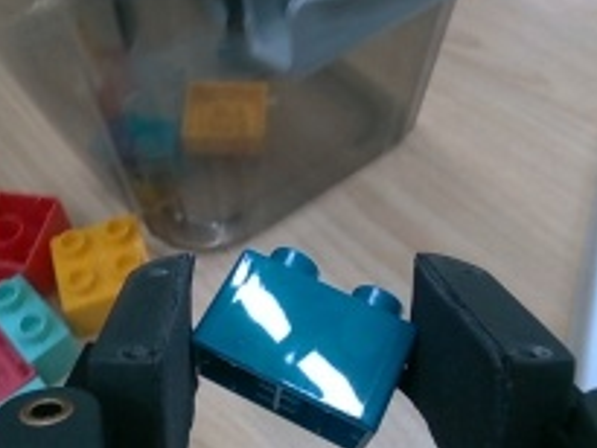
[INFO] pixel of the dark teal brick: (x=307, y=344)
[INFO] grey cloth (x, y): no grey cloth in this image
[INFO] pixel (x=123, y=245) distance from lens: 21.2 centimetres
